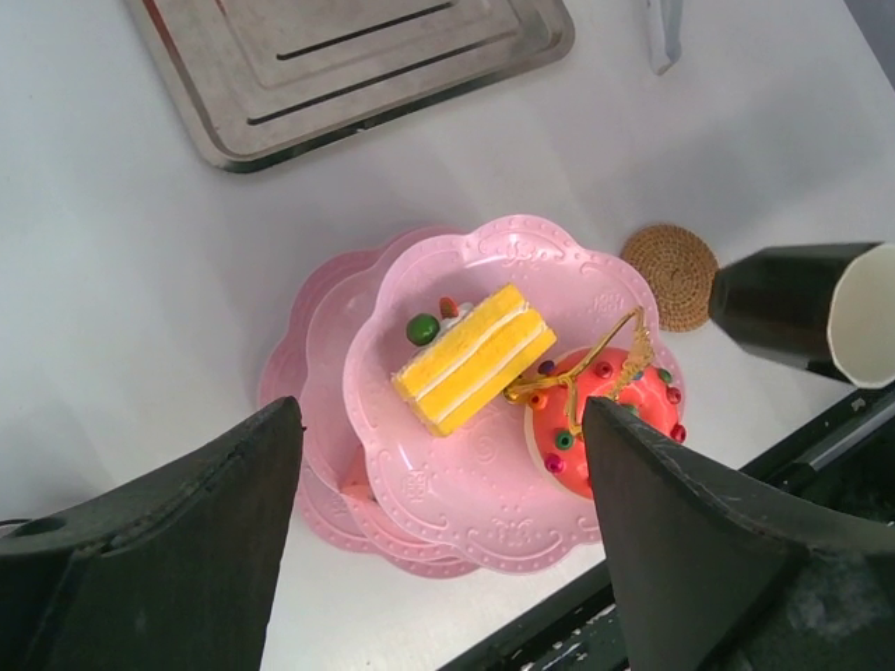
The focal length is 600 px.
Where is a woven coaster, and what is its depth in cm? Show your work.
Pixel: (666, 252)
Endpoints: (650, 226), (705, 321)
Span in pixels = sqrt((705 - 650)^2 + (321 - 226)^2) = 110 px
Physical span ≈ 9.8 cm
Depth = focal length * physical span / span in pixels = 600 * 9.8 / 110 = 53.5 cm
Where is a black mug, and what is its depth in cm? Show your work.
Pixel: (822, 306)
Endpoints: (822, 245), (822, 373)
Span in pixels = 373 - 245 = 128 px
Physical span ≈ 7.7 cm
Depth = focal length * physical span / span in pixels = 600 * 7.7 / 128 = 36.1 cm
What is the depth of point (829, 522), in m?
0.074
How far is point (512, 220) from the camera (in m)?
0.276
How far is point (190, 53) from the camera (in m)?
0.477
